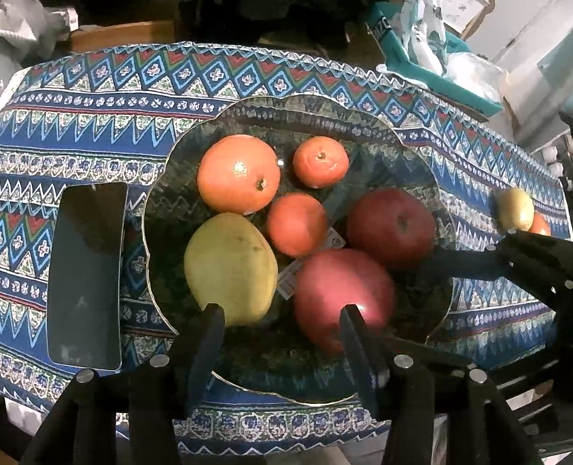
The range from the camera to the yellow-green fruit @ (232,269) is 15.0 centimetres.
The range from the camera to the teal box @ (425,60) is 42.6 centimetres.
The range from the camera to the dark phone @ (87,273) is 17.1 centimetres.
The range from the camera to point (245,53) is 25.1 centimetres.
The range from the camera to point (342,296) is 15.1 centimetres.
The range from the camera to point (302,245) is 18.9 centimetres.
